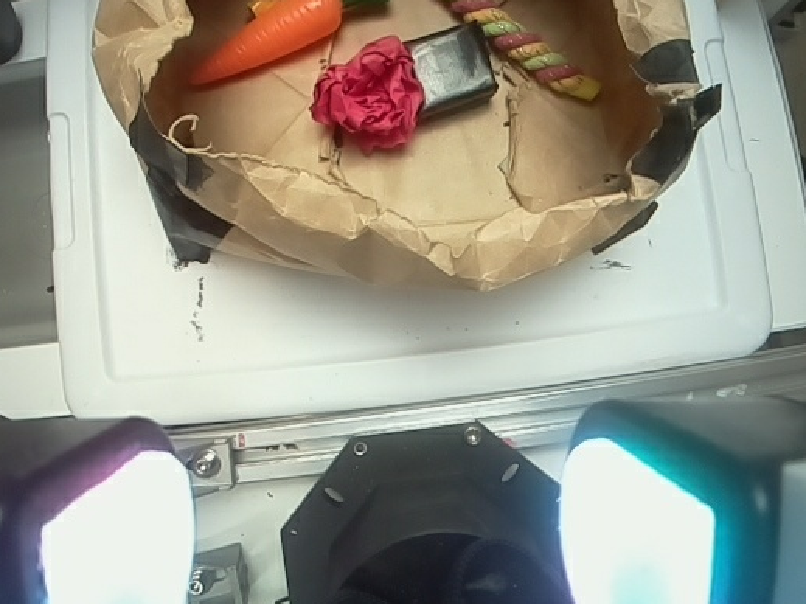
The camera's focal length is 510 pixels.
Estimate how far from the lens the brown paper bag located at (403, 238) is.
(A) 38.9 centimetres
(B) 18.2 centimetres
B
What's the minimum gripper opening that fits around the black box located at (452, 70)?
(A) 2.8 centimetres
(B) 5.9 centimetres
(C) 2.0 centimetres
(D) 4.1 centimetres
D
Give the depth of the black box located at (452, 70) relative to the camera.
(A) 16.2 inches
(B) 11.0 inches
B
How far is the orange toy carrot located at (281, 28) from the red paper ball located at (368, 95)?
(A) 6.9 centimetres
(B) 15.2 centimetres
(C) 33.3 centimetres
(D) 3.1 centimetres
A
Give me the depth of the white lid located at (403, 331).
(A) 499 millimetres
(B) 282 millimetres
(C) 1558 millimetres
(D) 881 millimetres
B
